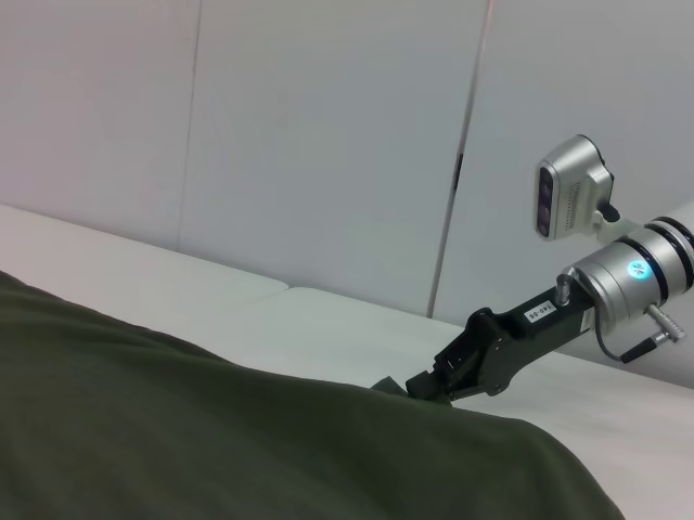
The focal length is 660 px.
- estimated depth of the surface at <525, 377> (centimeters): 65.3
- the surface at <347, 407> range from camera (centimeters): 44.6
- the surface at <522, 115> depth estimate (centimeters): 75.1
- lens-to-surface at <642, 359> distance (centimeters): 73.3
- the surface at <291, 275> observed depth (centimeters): 89.6
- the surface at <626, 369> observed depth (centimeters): 73.5
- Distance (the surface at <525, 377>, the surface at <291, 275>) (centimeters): 36.1
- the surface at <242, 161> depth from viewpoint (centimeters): 90.1
